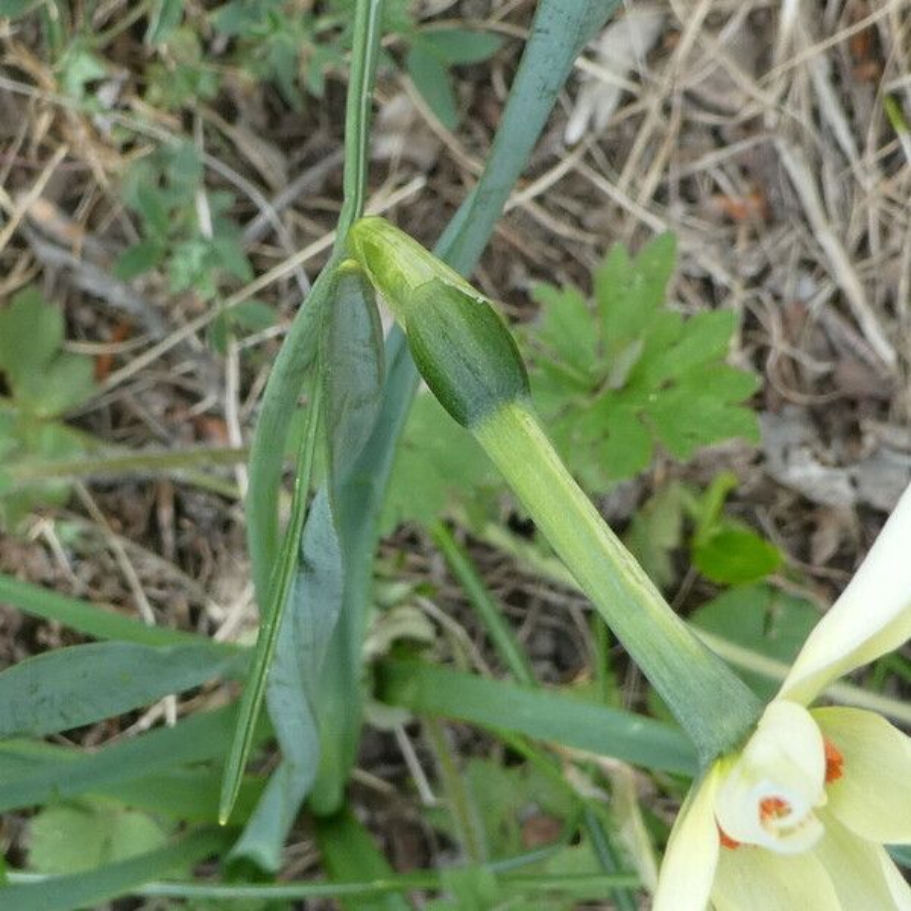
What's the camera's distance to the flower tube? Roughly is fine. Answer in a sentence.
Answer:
The flower tube lies at roughly 14 cm from the camera.
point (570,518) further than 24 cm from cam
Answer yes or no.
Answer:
No.
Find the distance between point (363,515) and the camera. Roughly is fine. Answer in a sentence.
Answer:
From the viewpoint of this photo, point (363,515) is 20 cm away.
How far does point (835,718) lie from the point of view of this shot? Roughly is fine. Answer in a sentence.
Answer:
The camera is separated from point (835,718) by 15 cm.
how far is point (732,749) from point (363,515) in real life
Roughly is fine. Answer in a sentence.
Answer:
Measured point to point, point (363,515) and point (732,749) are 7 cm apart.
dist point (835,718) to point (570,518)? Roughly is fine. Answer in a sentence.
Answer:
The direct distance between point (835,718) and point (570,518) works out to 3 cm.
